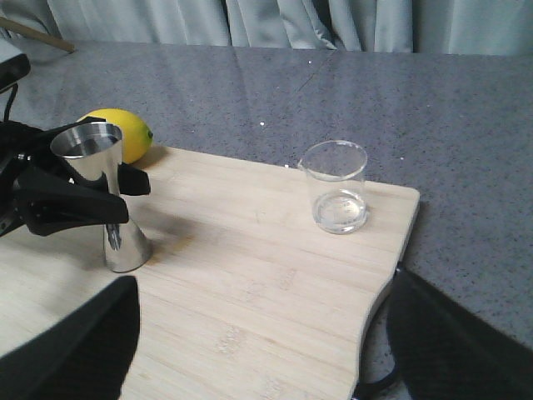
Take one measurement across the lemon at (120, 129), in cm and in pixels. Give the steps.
Real size ≈ 6.5 cm
Opposite edges: (99, 109), (145, 152)
Size in pixels = sqrt((145 - 99)^2 + (152 - 109)^2) = 63 px
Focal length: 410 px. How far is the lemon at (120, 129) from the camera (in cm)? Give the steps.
Depth = focal length * real size / size in pixels = 410 * 6.5 / 63 = 42.3 cm
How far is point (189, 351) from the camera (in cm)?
27.6
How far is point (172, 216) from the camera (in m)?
0.383
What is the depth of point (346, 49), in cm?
65.6
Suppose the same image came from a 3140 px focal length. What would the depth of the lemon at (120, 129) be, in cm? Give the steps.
Depth = focal length * real size / size in pixels = 3140 * 6.5 / 63 = 324.0 cm
